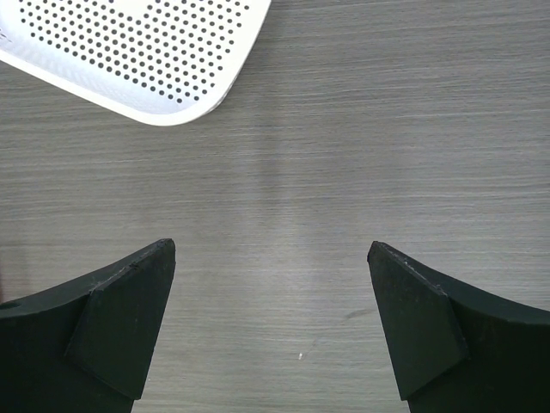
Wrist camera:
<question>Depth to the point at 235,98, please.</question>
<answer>Its depth is about 393 mm.</answer>
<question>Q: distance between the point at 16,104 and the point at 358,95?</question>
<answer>It comes to 420 mm.</answer>
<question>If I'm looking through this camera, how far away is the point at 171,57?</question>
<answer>Its depth is about 393 mm.</answer>
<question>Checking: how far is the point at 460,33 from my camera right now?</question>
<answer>368 mm or so.</answer>
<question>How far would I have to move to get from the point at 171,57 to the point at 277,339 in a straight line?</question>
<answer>My estimate is 357 mm.</answer>
